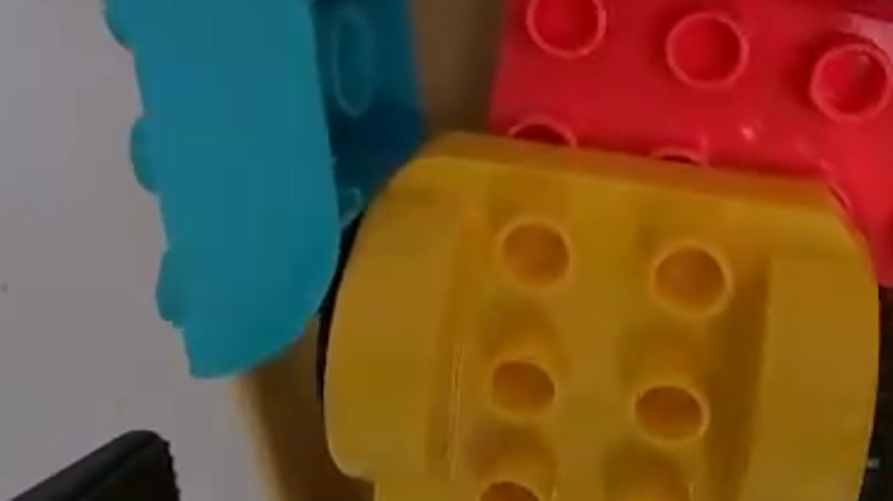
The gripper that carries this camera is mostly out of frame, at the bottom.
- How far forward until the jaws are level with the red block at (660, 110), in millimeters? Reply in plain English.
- The along-axis distance from the fingertips to the red block at (660, 110) works out to 27 mm.
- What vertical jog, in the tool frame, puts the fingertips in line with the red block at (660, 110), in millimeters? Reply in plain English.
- The vertical component of the red block at (660, 110)'s offset from the gripper axis, in the wrist image, is 28 mm up.
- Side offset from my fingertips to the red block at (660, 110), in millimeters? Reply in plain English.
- The lateral shift required before the jaws line up with the red block at (660, 110) is 8 mm right.
